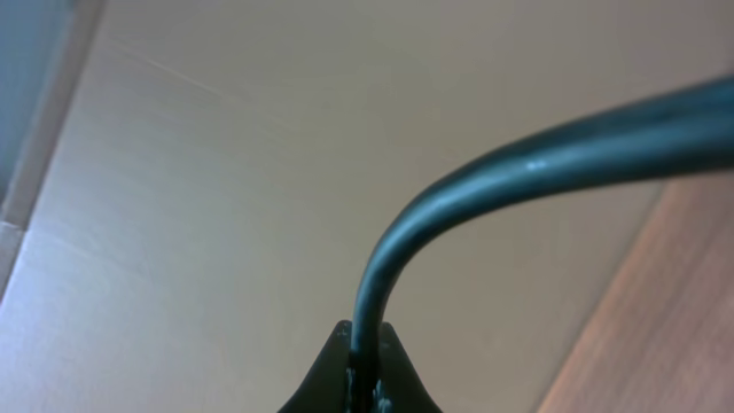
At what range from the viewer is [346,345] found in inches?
3.00
